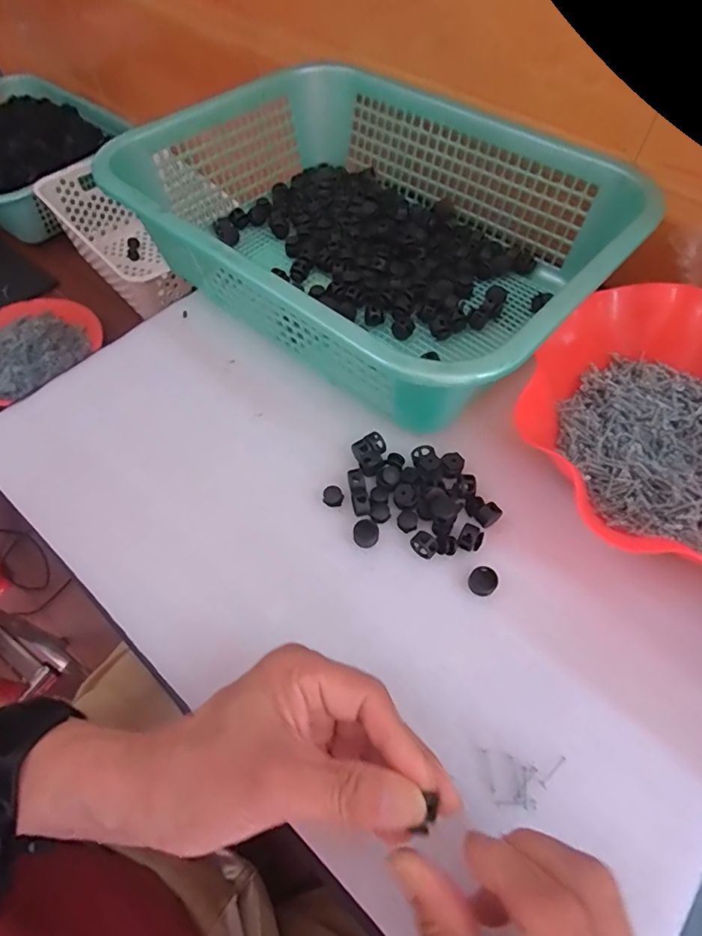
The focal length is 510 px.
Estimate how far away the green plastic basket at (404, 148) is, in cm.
42.4
